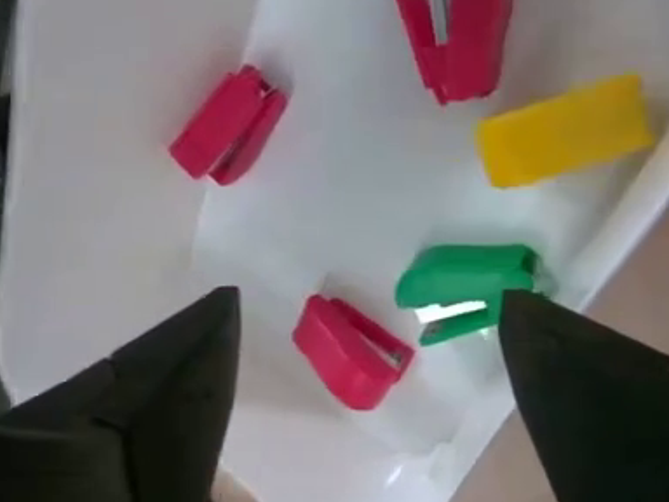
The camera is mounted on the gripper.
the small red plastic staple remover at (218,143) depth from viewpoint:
18.6 centimetres
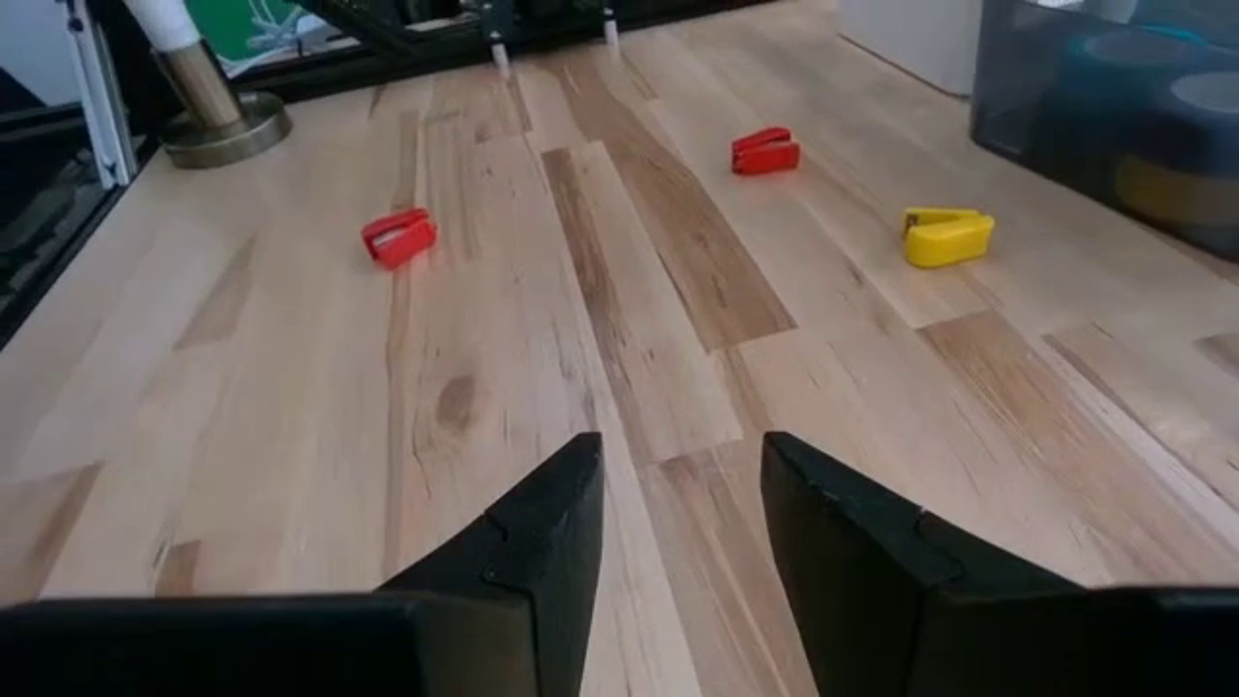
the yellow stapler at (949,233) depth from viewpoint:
28.9 centimetres
